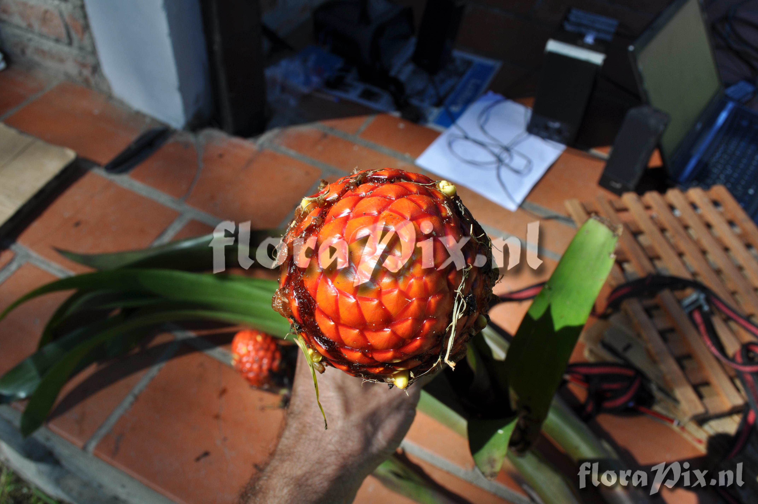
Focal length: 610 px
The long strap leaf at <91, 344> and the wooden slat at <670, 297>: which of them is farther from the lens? the wooden slat
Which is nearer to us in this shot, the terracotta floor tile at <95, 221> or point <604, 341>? point <604, 341>
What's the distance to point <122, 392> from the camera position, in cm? 82.1 centimetres
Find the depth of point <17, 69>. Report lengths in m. 1.220 metres
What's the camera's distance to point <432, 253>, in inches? 17.6 inches
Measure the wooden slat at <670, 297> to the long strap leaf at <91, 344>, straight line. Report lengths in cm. 77.5 centimetres
